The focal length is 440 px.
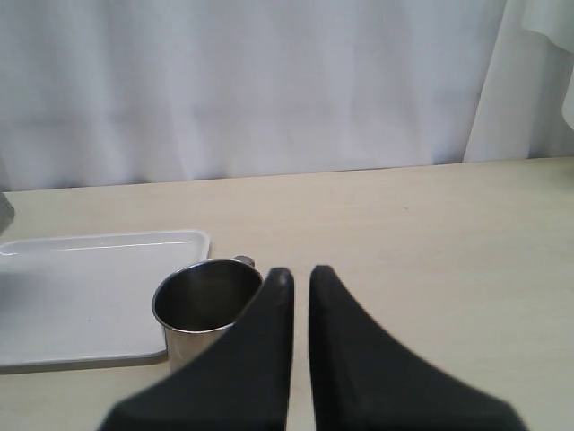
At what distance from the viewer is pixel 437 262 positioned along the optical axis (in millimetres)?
506

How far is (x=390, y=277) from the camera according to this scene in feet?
1.585

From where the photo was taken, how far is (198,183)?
28.69 inches

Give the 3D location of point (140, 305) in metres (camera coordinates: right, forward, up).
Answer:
(-0.150, 0.456, -0.111)

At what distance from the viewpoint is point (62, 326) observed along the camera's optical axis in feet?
1.426

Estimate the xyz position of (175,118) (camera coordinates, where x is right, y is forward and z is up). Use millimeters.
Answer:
(-172, 687, 124)

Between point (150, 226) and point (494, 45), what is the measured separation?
0.564 metres

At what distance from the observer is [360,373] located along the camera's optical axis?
0.217ft

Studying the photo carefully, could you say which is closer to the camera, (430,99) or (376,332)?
(376,332)

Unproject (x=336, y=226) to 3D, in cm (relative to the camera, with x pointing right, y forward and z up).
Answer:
(6.7, 58.5, -3.8)

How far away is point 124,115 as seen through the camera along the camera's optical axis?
68.3 cm

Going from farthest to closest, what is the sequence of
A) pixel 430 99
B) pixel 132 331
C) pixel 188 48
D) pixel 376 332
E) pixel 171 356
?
pixel 430 99 > pixel 188 48 > pixel 132 331 > pixel 171 356 > pixel 376 332

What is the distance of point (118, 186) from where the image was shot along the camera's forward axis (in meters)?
0.730

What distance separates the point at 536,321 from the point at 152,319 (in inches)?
14.41

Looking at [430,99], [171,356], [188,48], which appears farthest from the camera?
[430,99]

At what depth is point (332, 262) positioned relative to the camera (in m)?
0.513

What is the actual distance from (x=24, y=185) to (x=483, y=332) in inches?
27.91

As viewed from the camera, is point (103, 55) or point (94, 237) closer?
point (94, 237)

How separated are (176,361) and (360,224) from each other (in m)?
0.329

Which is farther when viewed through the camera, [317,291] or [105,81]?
[105,81]

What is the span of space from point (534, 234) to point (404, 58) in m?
0.305

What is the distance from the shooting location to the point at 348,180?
0.714m

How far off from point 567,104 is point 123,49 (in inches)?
25.10
